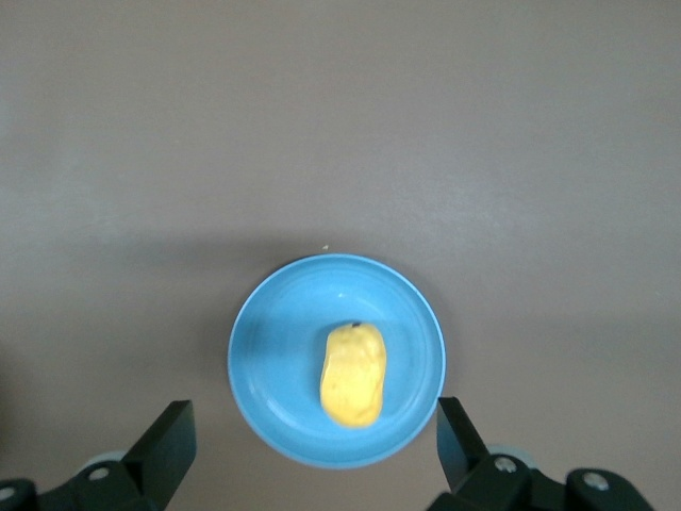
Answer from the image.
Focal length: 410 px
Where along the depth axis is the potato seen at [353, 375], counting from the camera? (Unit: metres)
0.34m

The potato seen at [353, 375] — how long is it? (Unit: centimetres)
9cm

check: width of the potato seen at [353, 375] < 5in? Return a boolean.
true

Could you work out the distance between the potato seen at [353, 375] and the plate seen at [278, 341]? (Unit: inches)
4in

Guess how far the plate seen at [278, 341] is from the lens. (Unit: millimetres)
392mm

